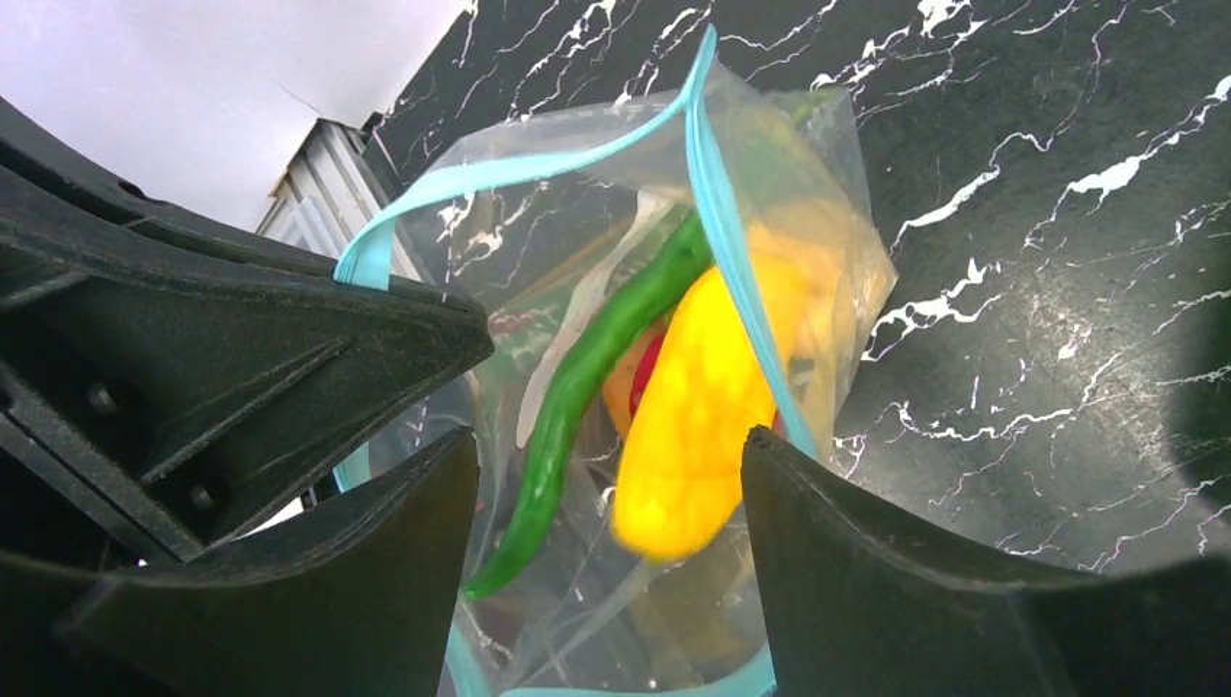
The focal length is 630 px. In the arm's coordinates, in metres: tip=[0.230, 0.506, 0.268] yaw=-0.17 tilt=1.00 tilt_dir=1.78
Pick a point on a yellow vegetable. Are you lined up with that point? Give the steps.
Yellow vegetable: pixel (707, 398)
Spot straight below the gripper: (818, 394)
Error right in the picture ≈ -0.006 m
Error up in the picture ≈ 0.005 m
Picture right, in the arm's axes = (cos(yaw), sin(yaw)) = (cos(-0.17), sin(-0.17)) = (0.986, -0.169)
Picture up, in the arm's axes = (-sin(yaw), cos(yaw)) = (0.169, 0.986)
Move = error right · picture right + error up · picture up = -0.006 · (0.986, -0.169) + 0.005 · (0.169, 0.986) = (-0.005, 0.006) m
Target = tip + move = (0.230, 0.506) + (-0.005, 0.006) = (0.225, 0.512) m
Distance to move = √((-0.005)² + 0.006²) = 0.008 m
Lined up (within 0.02 m)? 0.008 < 0.02, so yes
